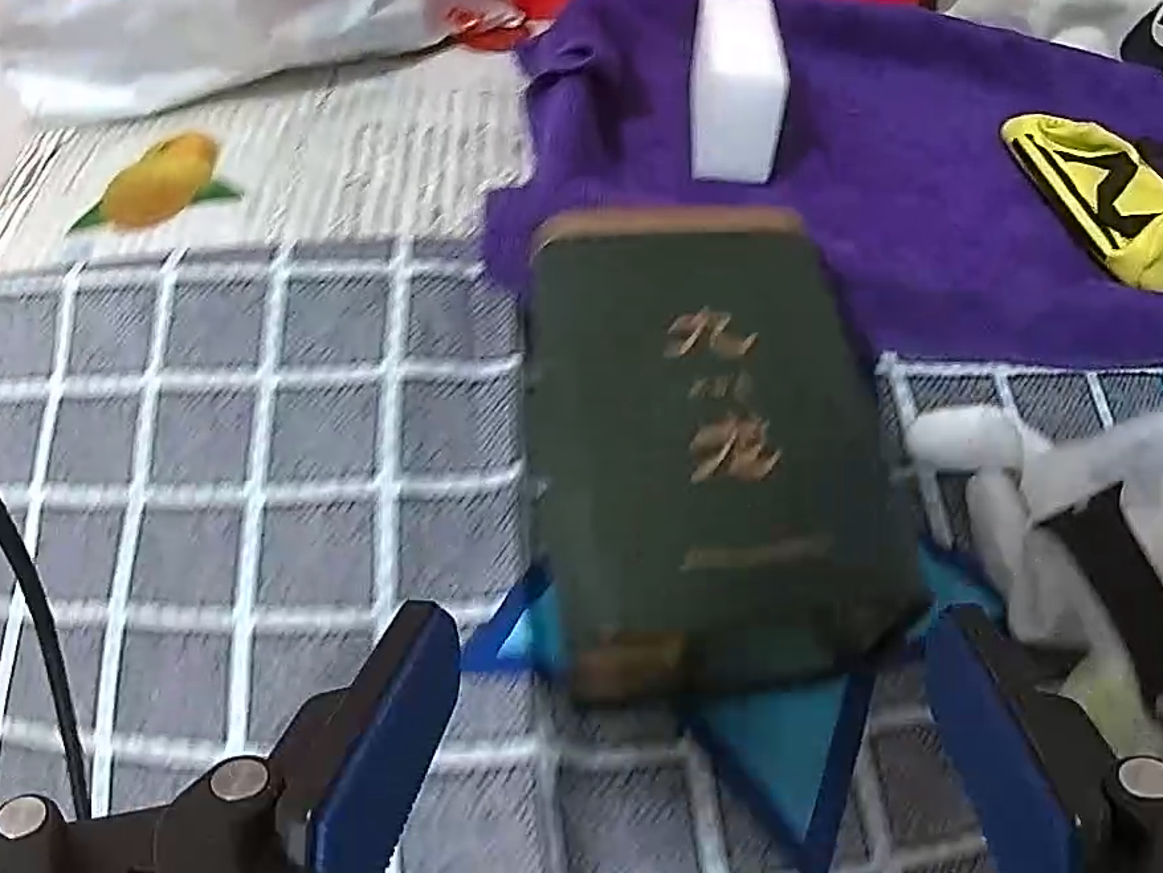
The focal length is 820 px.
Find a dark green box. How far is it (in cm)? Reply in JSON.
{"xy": [719, 465], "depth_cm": 17.3}
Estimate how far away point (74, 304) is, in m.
0.23
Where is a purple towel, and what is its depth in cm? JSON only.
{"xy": [839, 146], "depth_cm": 34.6}
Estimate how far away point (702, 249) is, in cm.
21.2
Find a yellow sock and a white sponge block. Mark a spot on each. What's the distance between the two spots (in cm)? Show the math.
Yellow sock: at (1118, 207), depth ≈ 31.4 cm
White sponge block: at (738, 100), depth ≈ 28.6 cm
Offset across the image ≈ 17.1 cm
Depth offset = 31.4 − 28.6 = 2.8 cm
Total distance = √(offset across the image² + depth offset²) = √(17.1² + 2.8²) = 17.3 cm
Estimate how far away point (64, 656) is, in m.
0.18
